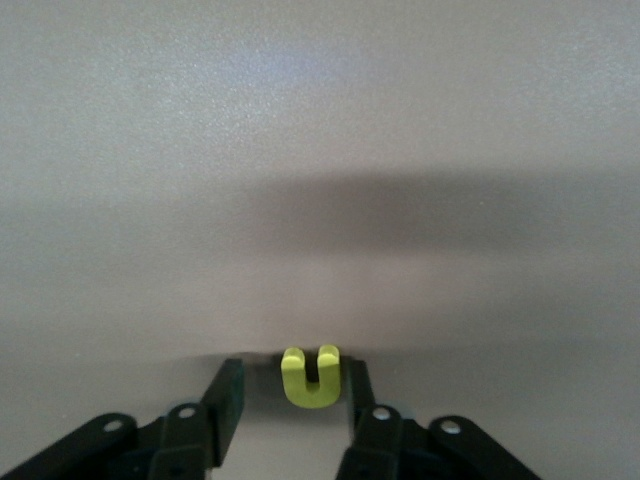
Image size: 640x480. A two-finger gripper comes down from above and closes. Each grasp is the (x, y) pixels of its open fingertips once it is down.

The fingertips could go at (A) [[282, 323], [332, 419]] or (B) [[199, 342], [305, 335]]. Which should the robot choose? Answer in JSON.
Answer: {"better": "A", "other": "slips"}

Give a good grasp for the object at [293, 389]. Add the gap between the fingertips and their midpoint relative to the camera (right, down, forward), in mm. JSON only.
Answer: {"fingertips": [[259, 374], [366, 372]], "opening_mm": 44, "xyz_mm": [-4, 55, 160]}

